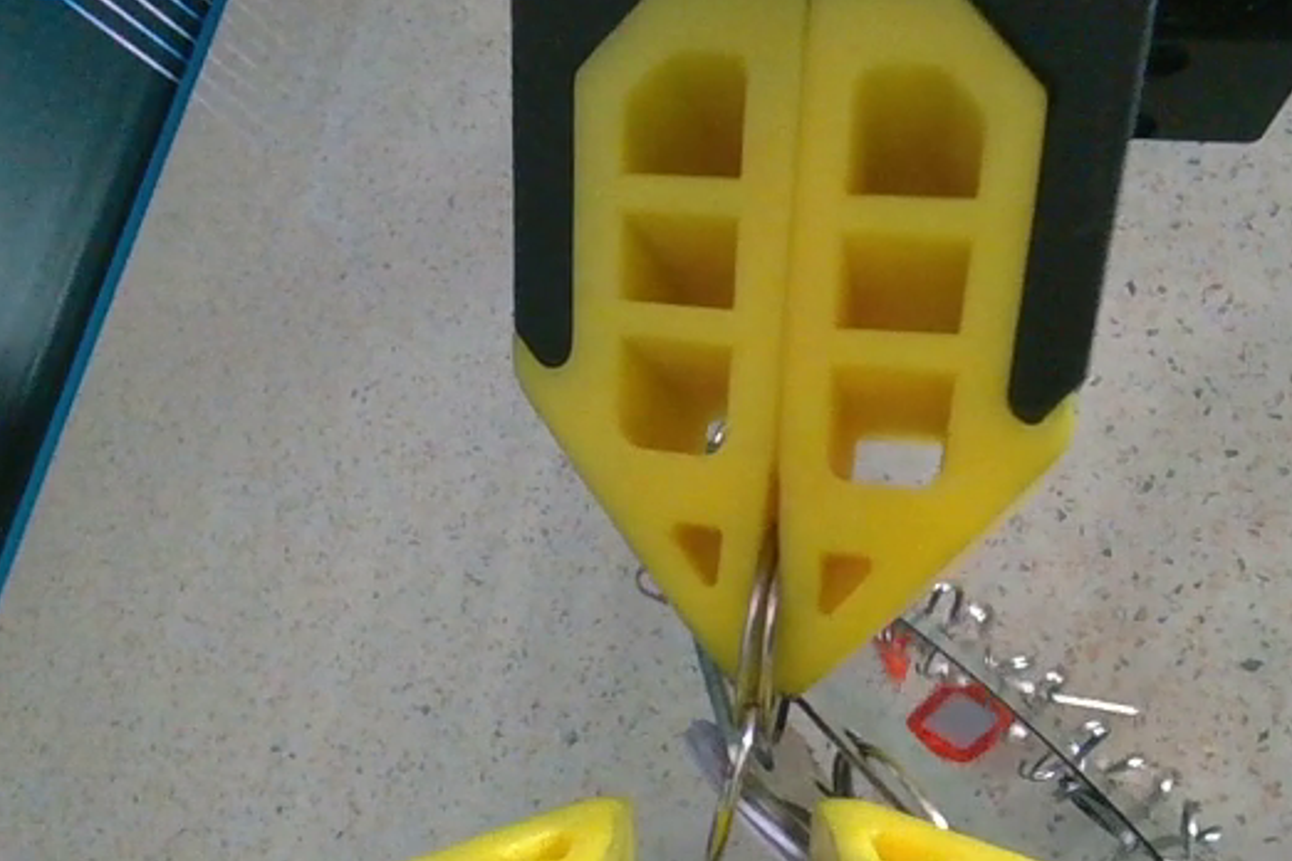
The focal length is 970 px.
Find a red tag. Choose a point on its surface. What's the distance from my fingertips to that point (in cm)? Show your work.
Where the fingertips would meet: at (720, 847), depth: about 9.3 cm
Red tag: at (964, 718), depth: about 29.0 cm
Ahead = object depth - fingertip depth = 29.0 - 9.3 = 19.7 cm
Right of the fingertips: about 7.6 cm
Down from the fingertips: about 3.4 cm
Total distance = sqrt(ahead^2 + right^2 + down^2) = sqrt(19.7^2 + 7.6^2 + 3.4^2) = 21.4 cm
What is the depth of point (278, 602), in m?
0.447
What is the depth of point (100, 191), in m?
0.652
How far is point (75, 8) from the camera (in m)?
0.638
